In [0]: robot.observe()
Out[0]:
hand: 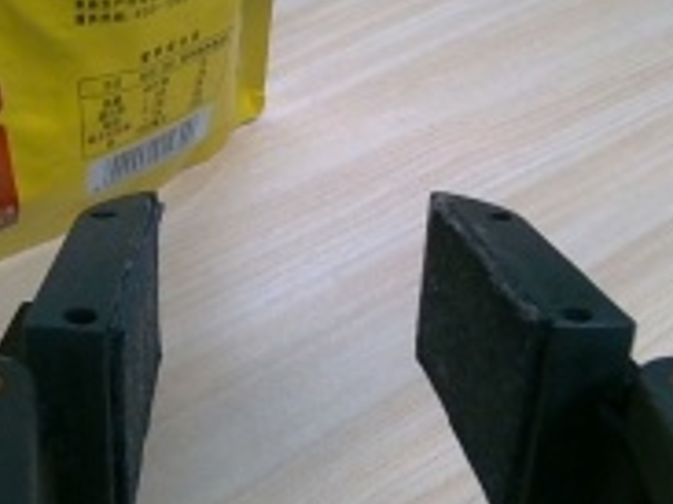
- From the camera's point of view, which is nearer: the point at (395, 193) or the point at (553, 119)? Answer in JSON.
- {"result": "point at (395, 193)"}
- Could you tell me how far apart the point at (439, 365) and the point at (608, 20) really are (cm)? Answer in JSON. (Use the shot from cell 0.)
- {"result_cm": 21.0}
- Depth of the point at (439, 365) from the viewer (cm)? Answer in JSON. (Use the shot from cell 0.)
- {"result_cm": 11.0}
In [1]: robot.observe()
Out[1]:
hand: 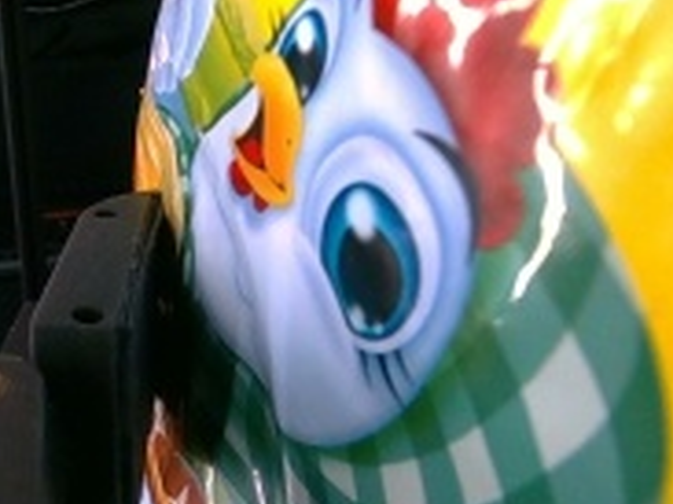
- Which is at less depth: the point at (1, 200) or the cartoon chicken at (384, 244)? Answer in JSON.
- {"result": "cartoon chicken at (384, 244)"}
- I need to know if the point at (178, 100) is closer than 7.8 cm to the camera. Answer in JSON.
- {"result": false}
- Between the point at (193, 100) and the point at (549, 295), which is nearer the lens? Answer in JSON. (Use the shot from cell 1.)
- {"result": "point at (549, 295)"}
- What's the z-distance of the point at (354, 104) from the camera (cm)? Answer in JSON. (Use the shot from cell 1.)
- {"result_cm": 7.0}
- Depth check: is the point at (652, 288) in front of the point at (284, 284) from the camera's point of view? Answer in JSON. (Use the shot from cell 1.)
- {"result": true}
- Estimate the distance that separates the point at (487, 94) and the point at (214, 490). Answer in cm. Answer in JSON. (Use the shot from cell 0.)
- {"result_cm": 14.7}
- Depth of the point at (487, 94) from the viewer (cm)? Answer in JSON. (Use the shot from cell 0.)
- {"result_cm": 24.3}
